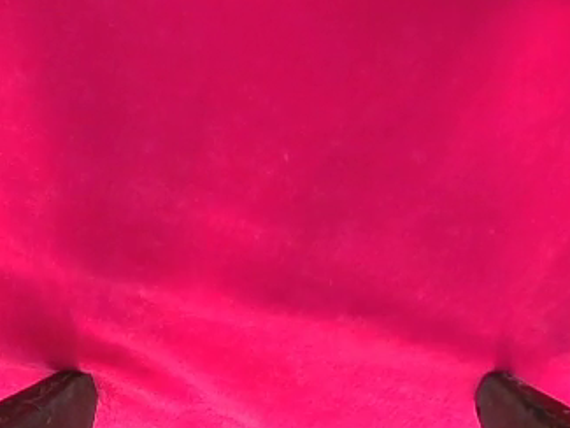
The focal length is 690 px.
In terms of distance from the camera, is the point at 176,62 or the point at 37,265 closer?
the point at 176,62

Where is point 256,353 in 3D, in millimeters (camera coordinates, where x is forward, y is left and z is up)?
(139, 6, -29)

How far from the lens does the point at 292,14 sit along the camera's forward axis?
102 millimetres

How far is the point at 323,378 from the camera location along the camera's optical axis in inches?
5.68

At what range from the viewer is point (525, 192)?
0.387 feet

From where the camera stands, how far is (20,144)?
115 millimetres

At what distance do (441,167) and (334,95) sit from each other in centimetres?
2.2

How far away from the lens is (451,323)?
0.445ft

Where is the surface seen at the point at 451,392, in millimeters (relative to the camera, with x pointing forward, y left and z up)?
(148, -37, -40)

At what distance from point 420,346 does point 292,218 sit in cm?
4.2

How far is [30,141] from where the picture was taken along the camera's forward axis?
11.4cm

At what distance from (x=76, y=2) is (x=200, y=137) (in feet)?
0.087

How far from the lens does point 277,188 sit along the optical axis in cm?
11.8

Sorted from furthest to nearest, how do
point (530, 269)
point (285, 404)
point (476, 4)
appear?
1. point (285, 404)
2. point (530, 269)
3. point (476, 4)

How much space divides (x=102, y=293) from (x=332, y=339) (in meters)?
0.046

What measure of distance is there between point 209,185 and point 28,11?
3.7 centimetres

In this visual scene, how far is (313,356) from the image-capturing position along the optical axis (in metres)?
0.140

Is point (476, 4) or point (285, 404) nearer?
point (476, 4)

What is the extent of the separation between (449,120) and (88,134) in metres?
0.058

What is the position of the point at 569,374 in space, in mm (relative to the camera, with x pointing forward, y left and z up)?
(144, -62, -35)

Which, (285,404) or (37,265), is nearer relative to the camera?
(37,265)

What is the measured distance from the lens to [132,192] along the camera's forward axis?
11.9 centimetres

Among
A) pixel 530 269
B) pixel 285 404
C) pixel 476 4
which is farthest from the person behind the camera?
pixel 285 404
